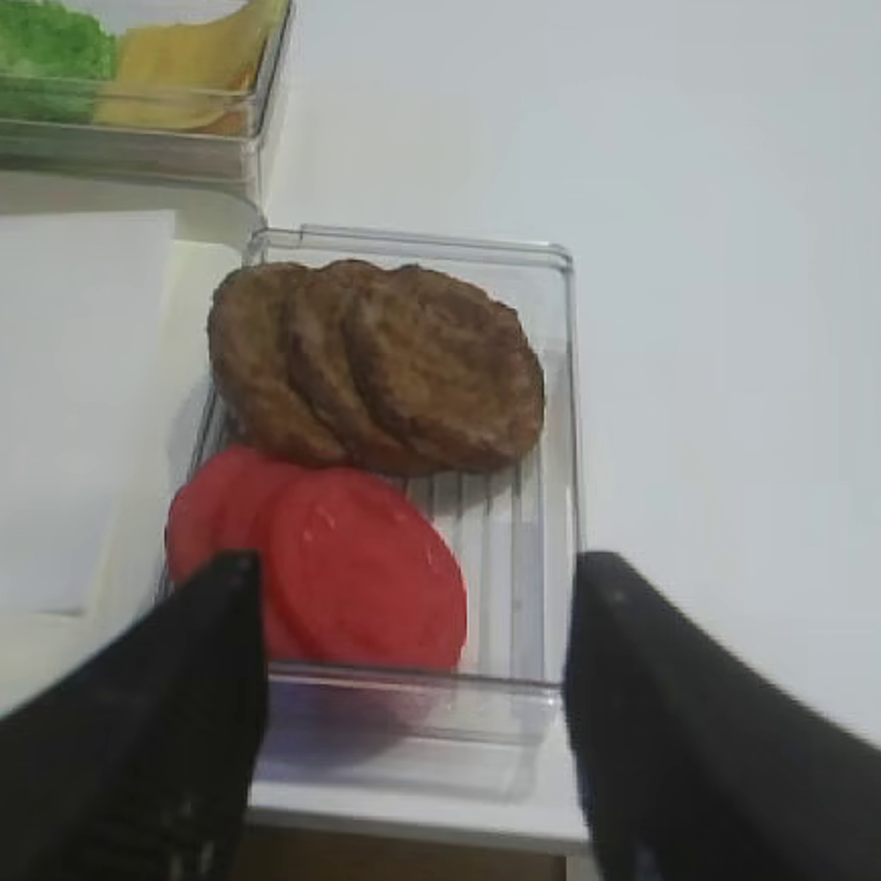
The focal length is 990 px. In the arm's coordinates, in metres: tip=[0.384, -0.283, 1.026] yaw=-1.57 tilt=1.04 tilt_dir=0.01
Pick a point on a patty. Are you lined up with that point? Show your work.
Patty: pixel (281, 425)
Where the gripper would land if lowered vertically: below the picture
Offset right in the picture ≈ -0.049 m
Offset up in the picture ≈ 0.153 m
Picture right, in the arm's axes = (cos(yaw), sin(yaw)) = (cos(-1.57), sin(-1.57)) = (0.001, -1.000)
Picture up, in the arm's axes = (-sin(yaw), cos(yaw)) = (1.000, 0.001)
Move = offset right · picture right + offset up · picture up = -0.049 · (0.001, -1.000) + 0.153 · (1.000, 0.001) = (0.153, 0.049) m
Target = tip + move = (0.384, -0.283) + (0.153, 0.049) = (0.537, -0.234) m
Length of the move = √(0.153² + 0.049²) = 0.161 m
Lined up (within 0.02 m)? 0.161 ≥ 0.02, so no
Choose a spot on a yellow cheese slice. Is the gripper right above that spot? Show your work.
Yellow cheese slice: pixel (181, 80)
Where the gripper would land if lowered vertically: below the picture
Offset right in the picture ≈ -0.116 m
Offset up in the picture ≈ 0.369 m
Picture right, in the arm's axes = (cos(yaw), sin(yaw)) = (cos(-1.57), sin(-1.57)) = (0.001, -1.000)
Picture up, in the arm's axes = (-sin(yaw), cos(yaw)) = (1.000, 0.001)
Move = offset right · picture right + offset up · picture up = -0.116 · (0.001, -1.000) + 0.369 · (1.000, 0.001) = (0.369, 0.116) m
Target = tip + move = (0.384, -0.283) + (0.369, 0.116) = (0.753, -0.167) m
Length of the move = √(0.369² + 0.116²) = 0.387 m
Lined up (within 0.02 m)? 0.387 ≥ 0.02, so no
